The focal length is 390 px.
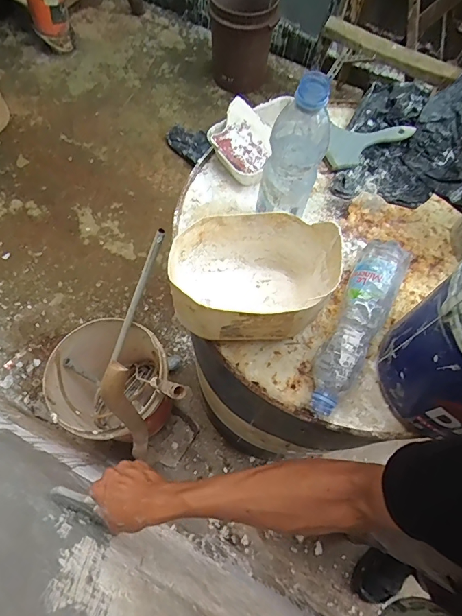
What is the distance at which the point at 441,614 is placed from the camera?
524 millimetres

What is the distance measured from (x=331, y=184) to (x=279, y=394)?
343 millimetres

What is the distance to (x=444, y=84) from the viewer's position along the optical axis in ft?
4.280

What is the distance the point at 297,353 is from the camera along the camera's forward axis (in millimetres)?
519

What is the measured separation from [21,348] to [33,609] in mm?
1307

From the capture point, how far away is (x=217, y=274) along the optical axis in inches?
21.48

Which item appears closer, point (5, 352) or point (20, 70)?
point (5, 352)

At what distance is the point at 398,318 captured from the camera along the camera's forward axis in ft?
1.769

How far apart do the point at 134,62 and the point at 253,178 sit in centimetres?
197.1

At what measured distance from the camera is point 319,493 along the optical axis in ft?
1.303

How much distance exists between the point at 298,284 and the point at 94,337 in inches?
30.09

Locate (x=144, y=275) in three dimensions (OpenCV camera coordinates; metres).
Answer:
(-0.211, -0.080, 0.952)

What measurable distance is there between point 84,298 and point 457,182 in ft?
4.346

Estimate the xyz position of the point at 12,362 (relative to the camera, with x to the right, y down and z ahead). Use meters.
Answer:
(-0.814, 0.203, 1.448)

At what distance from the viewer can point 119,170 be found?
6.099 feet

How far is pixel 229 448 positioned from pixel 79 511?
30.86 inches

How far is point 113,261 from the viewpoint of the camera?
162.0 cm

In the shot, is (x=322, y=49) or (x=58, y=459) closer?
(x=58, y=459)

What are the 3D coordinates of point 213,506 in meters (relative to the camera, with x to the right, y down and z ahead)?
(-0.019, 0.220, 0.431)

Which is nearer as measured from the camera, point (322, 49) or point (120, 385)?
point (120, 385)

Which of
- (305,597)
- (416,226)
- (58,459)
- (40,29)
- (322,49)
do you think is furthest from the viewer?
(40,29)

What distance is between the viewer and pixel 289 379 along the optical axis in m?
0.509

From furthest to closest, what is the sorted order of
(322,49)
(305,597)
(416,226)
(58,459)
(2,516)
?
(322,49), (305,597), (58,459), (416,226), (2,516)
